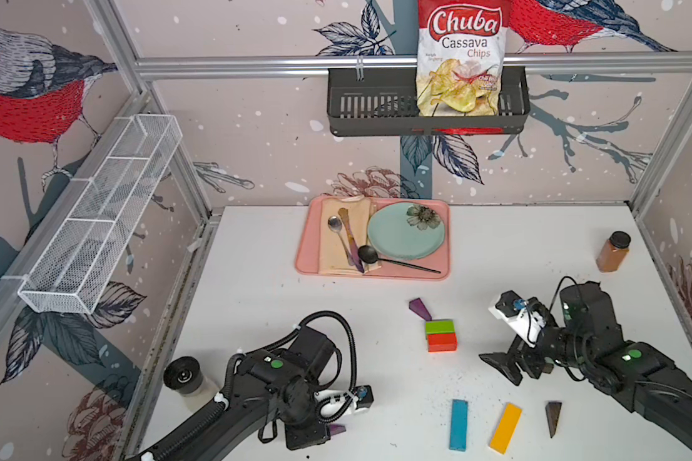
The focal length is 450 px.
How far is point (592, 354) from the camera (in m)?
0.627
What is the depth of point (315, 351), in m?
0.676
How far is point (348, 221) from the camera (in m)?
1.194
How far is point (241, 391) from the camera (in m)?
0.554
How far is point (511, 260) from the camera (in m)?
1.106
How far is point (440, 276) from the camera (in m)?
1.080
